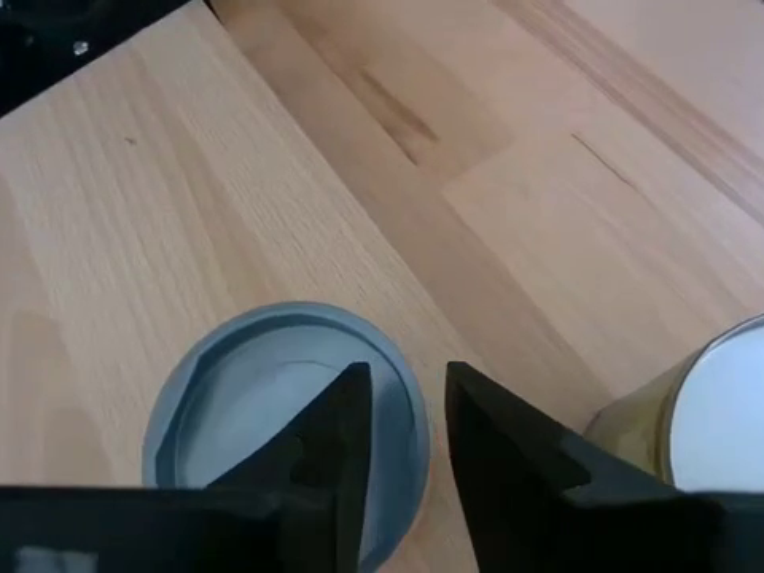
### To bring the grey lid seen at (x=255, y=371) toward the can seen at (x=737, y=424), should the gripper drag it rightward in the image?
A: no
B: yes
B

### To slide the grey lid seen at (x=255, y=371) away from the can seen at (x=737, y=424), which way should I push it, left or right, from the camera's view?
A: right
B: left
B

